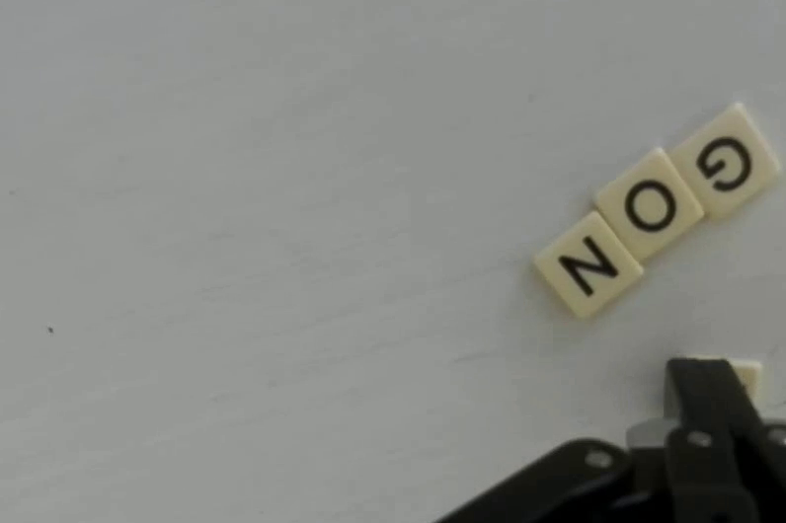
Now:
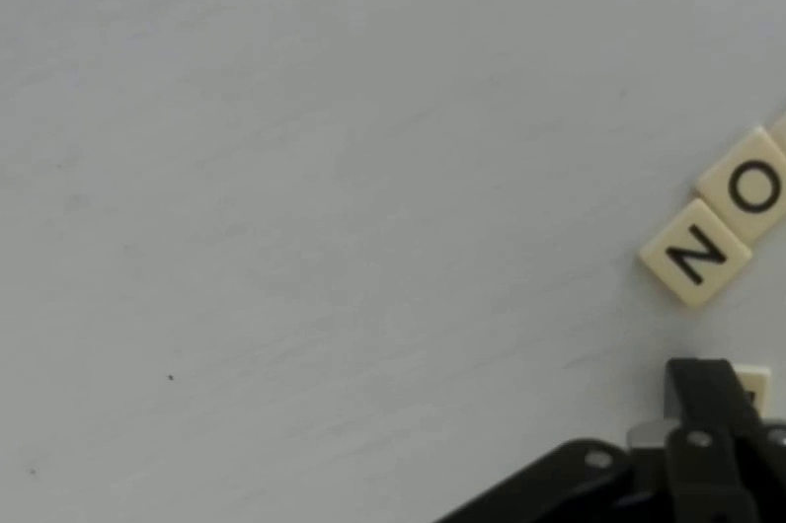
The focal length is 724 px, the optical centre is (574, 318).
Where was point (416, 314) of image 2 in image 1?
[305, 295]
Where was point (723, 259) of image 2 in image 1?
[615, 273]
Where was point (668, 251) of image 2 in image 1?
[561, 259]
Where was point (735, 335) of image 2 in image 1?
[622, 350]
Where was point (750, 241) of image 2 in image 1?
[643, 258]
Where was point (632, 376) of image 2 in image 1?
[518, 379]
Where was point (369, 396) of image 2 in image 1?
[252, 372]
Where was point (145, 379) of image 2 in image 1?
[22, 331]
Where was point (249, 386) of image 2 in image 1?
[129, 349]
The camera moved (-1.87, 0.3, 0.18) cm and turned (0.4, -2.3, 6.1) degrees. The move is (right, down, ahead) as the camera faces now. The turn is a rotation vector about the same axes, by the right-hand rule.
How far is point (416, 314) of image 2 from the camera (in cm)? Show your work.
Match in image 1: (305, 295)
Lens distortion: small
Corrected for the turn = (305, 295) rotated by (-0.4, 2.3, -6.1) degrees = (337, 327)
Shift in x = 337 - 416 = -79 px
Pixels from centre = 337 - 574 = -237 px
Depth = (focal length × move right - pixels from centre × move ahead) / shift = (724 × (-1.87) - (-237) × 0.18) / (-79) = (-1353.88 - (-42.66)) / (-79) = -1311.22 / (-79) = 16.6 cm
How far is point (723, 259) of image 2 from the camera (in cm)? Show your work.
Match in image 1: (615, 273)
Lens distortion: small
Corrected for the turn = (615, 273) rotated by (-0.4, 2.3, -6.1) degrees = (639, 272)
Shift in x = 639 - 723 = -84 px
Pixels from centre = 639 - 574 = 65 px
Depth = (focal length × move right - pixels from centre × move ahead) / shift = (724 × (-1.87) - 65 × 0.18) / (-84) = (-1353.88 - 11.7) / (-84) = -1365.58 / (-84) = 16.3 cm
